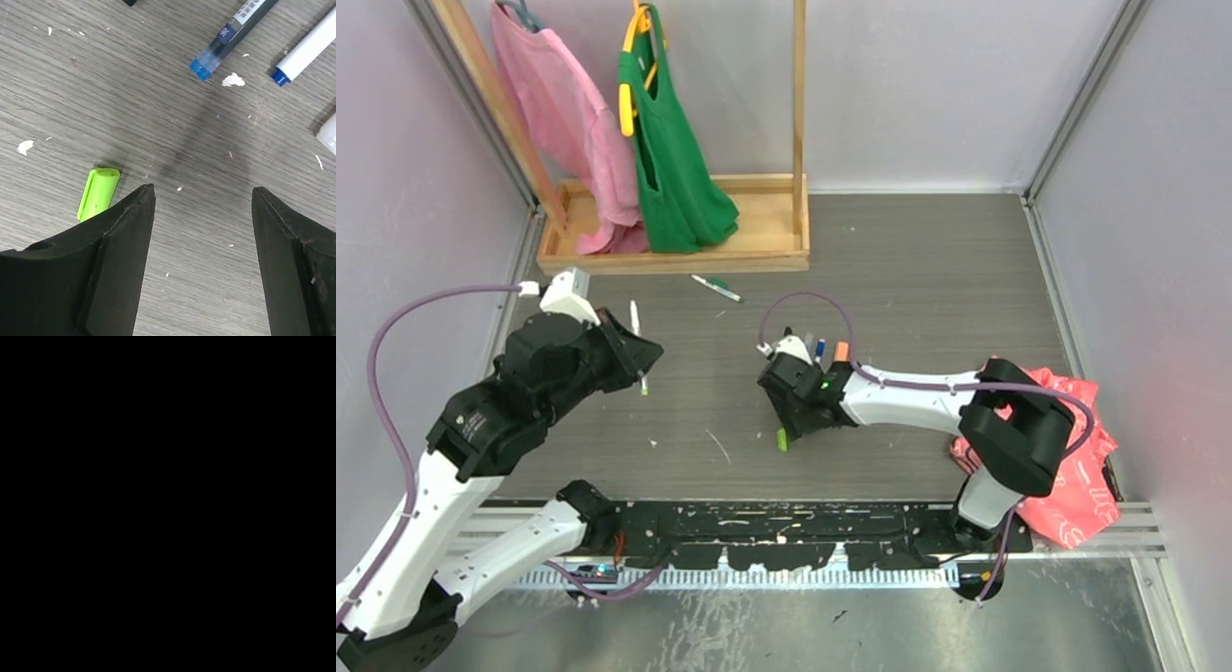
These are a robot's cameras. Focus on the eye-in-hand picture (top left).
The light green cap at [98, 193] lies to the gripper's left.
